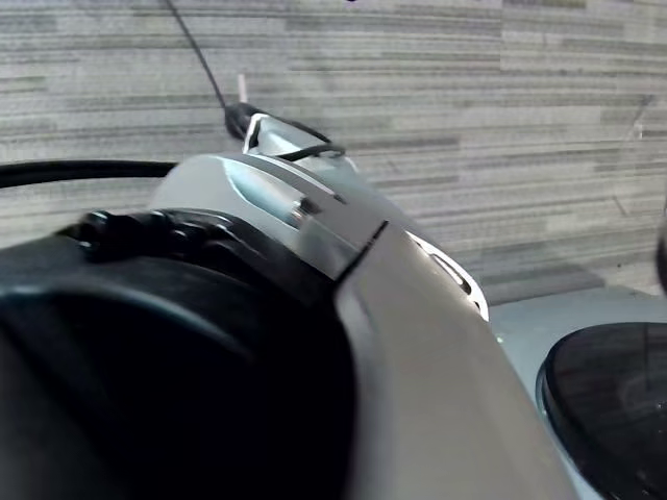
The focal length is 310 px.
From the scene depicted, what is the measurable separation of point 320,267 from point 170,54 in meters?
0.661

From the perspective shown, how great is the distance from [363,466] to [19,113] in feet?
2.476

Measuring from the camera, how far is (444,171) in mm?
686

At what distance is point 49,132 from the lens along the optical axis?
1.721 feet

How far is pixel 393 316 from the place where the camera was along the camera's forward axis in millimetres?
83

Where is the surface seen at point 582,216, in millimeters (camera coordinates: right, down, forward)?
(603, -106, 796)

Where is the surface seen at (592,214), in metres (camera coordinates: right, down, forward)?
(0.639, -0.113, 0.808)

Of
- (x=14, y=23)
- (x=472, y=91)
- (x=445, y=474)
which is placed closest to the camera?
(x=445, y=474)

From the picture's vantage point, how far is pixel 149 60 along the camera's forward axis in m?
0.561

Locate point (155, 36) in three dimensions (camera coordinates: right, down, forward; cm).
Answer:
(-33.4, -39.5, 56.2)

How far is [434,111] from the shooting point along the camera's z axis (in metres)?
0.680

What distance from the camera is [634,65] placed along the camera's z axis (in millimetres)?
826

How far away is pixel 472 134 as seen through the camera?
0.705 m

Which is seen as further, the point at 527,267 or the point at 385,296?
the point at 527,267

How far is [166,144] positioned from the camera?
22.18 inches

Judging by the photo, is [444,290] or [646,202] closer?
[444,290]

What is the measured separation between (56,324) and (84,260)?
0.038 metres

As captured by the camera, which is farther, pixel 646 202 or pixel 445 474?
pixel 646 202

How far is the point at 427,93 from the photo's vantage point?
0.676 m

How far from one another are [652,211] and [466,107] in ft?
2.153

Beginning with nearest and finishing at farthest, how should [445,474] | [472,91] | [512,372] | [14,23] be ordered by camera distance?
[445,474]
[512,372]
[14,23]
[472,91]

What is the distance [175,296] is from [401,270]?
87mm

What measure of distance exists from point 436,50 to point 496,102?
0.181 m
